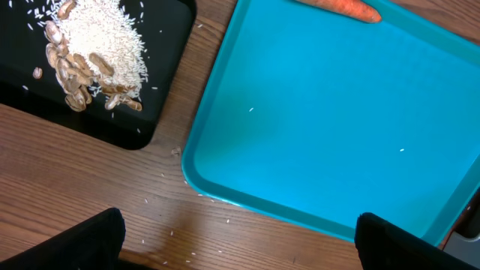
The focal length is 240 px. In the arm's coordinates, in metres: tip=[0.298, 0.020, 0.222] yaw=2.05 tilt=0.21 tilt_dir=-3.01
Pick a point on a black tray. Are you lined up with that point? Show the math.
Black tray: at (169, 14)
Where the gripper would land: (227, 117)
Offset right in the picture ≈ -0.066 m
Offset up in the picture ≈ 0.120 m
Picture right, in the arm's axes = (cos(yaw), sin(yaw)) = (cos(2.05), sin(2.05)) = (-0.461, 0.887)
Picture up, in the arm's axes = (-sin(yaw), cos(yaw)) = (-0.887, -0.461)
Move = offset right * picture right + offset up * picture up = -0.066 * (-0.461, 0.887) + 0.120 * (-0.887, -0.461) = (-0.076, -0.114) m
New position = tip + move = (0.298, 0.020) + (-0.076, -0.114) = (0.222, -0.094) m
Distance to move = sqrt((-0.076)^2 + (-0.114)^2) = 0.137 m
Lined up (within 0.02 m)? 0.137 >= 0.02, so no
